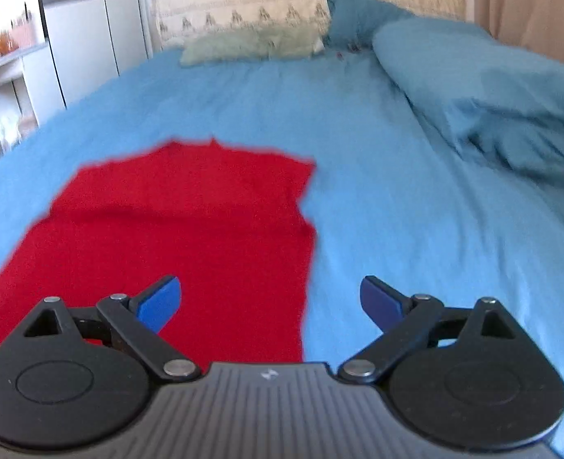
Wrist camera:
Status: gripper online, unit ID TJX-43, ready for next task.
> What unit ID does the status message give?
The unit ID is TJX-43.
> Which sits further from the lens, the spot at pixel column 317, row 7 or the spot at pixel column 303, row 197?
spot at pixel column 317, row 7
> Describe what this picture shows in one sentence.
A gripper with two black fingers with blue inner pads is in front of a bed with a blue sheet, a red cloth spread on it, and a bunched blue cover on the right.
> Say the depth of the bunched blue duvet at column 490, row 90. [inches] Just the number.
15.8
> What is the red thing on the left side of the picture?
It is a red piece of cloth or clothing spread out on the bed.
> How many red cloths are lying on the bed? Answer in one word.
One
